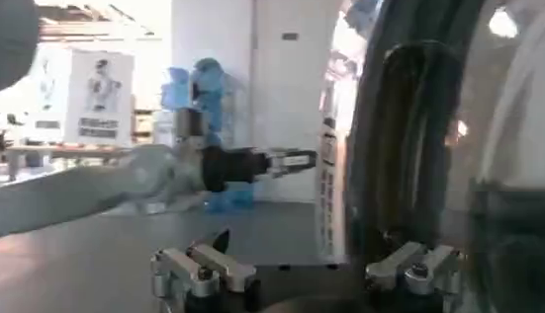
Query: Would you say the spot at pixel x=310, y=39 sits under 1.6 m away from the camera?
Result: No.
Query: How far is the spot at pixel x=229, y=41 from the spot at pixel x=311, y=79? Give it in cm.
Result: 78.1 cm.
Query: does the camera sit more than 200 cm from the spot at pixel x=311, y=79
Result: Yes.
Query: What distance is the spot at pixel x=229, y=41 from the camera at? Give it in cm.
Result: 288.2 cm.
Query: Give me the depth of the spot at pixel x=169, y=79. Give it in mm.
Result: 2712 mm.
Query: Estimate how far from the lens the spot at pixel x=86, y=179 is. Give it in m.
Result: 0.488 m.
